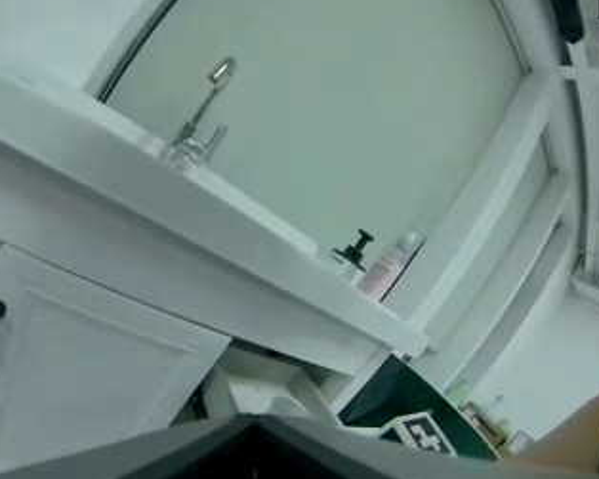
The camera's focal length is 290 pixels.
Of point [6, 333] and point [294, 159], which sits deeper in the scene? point [294, 159]
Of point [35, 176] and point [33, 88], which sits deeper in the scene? point [35, 176]
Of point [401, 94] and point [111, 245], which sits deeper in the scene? point [401, 94]
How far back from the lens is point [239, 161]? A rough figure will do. 936mm
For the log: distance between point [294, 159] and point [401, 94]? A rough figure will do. 570mm
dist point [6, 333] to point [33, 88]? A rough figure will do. 255mm
